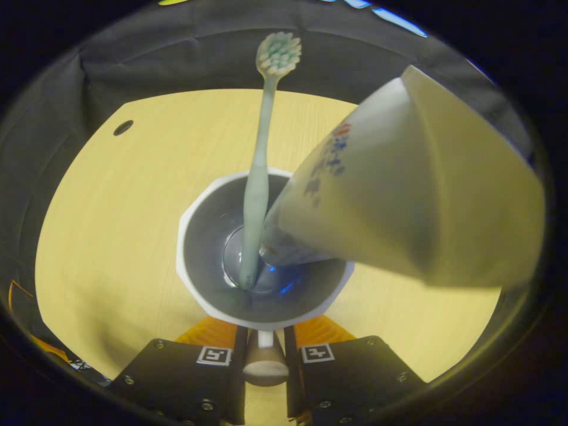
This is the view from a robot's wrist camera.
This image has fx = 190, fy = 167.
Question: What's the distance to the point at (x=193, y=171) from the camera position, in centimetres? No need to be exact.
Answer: About 23 cm.

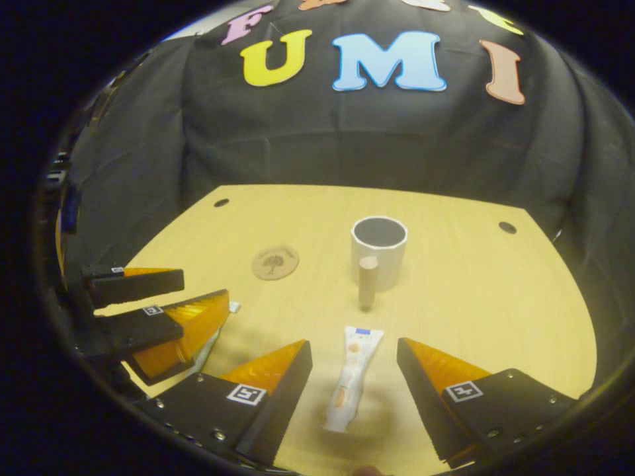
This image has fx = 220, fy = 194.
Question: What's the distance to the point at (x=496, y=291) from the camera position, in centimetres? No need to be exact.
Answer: About 26 cm.

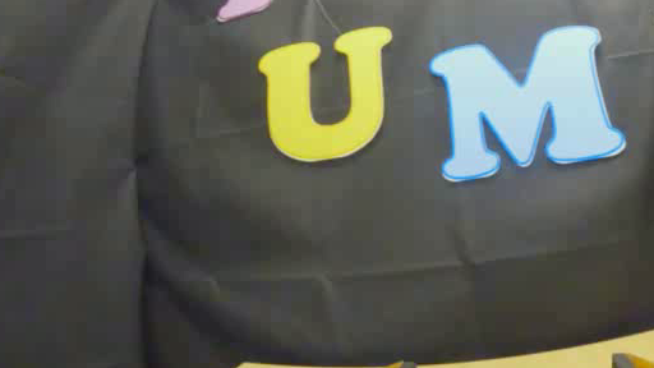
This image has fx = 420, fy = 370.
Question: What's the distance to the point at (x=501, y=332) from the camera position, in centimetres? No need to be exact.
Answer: About 78 cm.

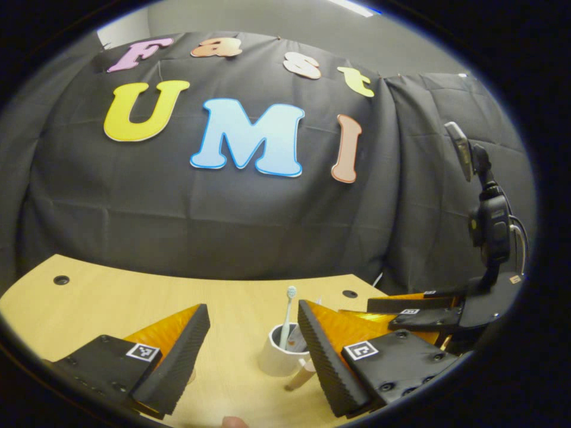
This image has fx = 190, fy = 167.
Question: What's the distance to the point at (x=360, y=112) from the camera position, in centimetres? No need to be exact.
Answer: About 81 cm.

